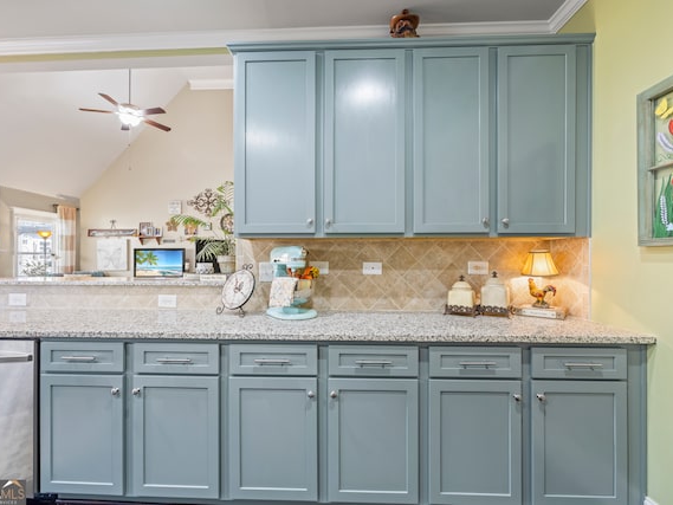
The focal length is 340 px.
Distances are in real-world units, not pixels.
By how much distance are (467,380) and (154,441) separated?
155 cm

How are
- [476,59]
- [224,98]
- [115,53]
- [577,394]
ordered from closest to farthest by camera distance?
[577,394] < [476,59] < [115,53] < [224,98]

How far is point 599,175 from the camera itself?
183cm

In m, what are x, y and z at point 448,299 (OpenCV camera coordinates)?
(0.70, 0.29, 2.11)

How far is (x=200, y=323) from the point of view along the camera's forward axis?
1822 mm

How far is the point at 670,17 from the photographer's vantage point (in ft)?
4.80

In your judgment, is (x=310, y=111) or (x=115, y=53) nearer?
(x=310, y=111)

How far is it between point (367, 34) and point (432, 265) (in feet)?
5.13

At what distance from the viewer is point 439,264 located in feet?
7.35

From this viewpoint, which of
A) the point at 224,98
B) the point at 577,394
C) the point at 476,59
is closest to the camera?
the point at 577,394

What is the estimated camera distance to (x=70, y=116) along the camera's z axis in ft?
16.5

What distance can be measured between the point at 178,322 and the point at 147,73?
16.7ft

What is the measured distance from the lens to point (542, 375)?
62.9 inches

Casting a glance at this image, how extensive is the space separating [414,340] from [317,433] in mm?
651

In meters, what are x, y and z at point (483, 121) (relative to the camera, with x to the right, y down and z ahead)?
(0.81, -0.73, 1.88)

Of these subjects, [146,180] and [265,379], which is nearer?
[265,379]

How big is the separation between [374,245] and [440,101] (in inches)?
36.8

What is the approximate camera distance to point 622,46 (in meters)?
1.71

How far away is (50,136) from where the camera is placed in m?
5.10

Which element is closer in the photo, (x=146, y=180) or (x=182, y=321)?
(x=182, y=321)

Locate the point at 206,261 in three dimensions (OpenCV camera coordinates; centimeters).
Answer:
(-237, 17, 604)

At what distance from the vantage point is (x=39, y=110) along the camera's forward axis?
4595 millimetres

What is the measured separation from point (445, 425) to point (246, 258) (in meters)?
1.52
